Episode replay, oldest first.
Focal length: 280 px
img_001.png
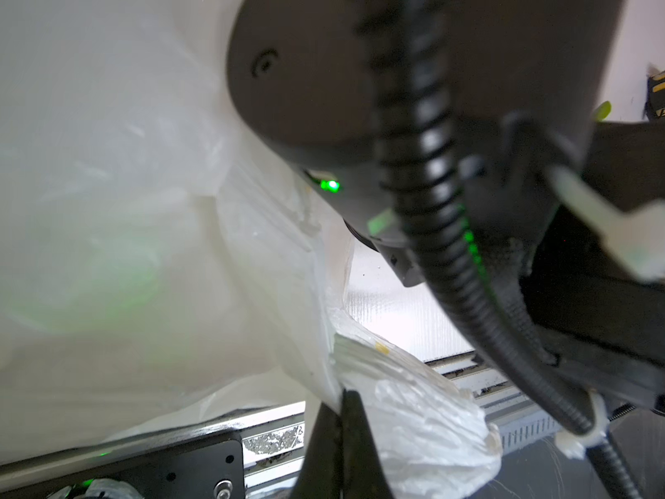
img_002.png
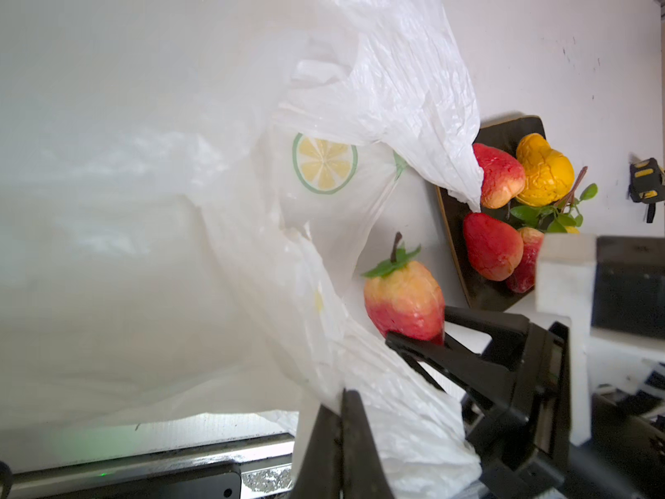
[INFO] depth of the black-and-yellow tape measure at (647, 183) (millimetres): 452
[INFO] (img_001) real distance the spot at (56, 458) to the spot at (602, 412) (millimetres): 308
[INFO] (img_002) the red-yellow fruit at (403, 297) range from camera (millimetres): 199
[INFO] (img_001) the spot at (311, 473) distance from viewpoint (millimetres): 63
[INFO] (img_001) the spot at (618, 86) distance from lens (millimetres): 392
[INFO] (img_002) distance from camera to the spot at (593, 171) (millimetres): 436
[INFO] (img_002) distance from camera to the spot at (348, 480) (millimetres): 62
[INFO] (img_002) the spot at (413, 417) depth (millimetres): 109
